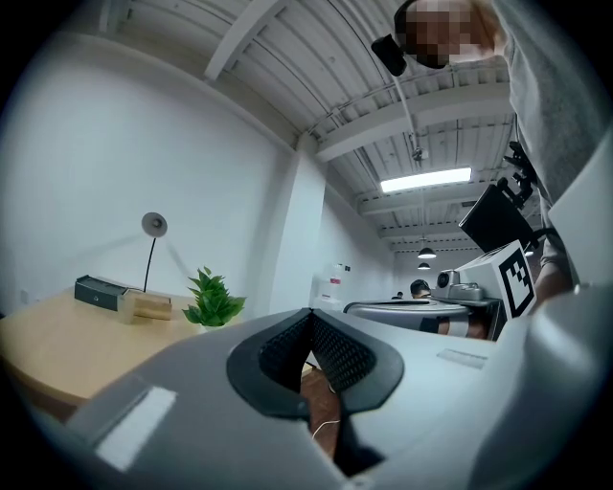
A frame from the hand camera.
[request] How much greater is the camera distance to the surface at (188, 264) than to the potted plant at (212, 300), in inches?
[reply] around 18.5 in
